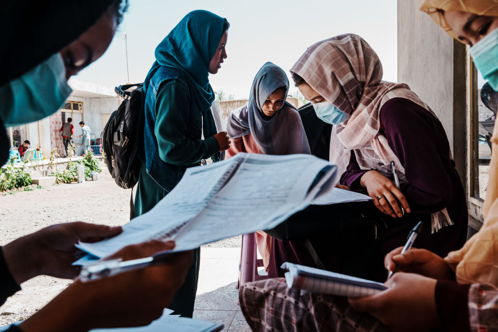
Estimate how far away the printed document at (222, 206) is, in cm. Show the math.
Endpoints: (78, 244), (338, 176)
Actual size ≈ 45.9 cm
Apparent size = √((338 − 78)² + (244 − 176)²) = 269 px
Focal length ≈ 460 px
Depth = focal length × actual size ÷ apparent size = 460 × 45.9 ÷ 269 = 78.5 cm
